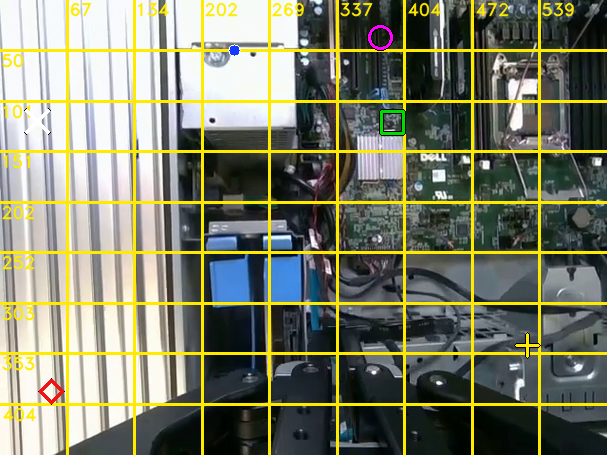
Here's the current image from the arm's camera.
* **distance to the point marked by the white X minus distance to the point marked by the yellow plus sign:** 9.5 cm
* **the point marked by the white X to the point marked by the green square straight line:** 33.3 cm
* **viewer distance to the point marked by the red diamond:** 34.8 cm
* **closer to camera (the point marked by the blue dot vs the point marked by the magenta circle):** the point marked by the blue dot
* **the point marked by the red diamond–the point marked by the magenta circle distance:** 45.7 cm
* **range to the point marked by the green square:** 35.5 cm
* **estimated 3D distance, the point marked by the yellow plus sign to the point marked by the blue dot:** 26.3 cm
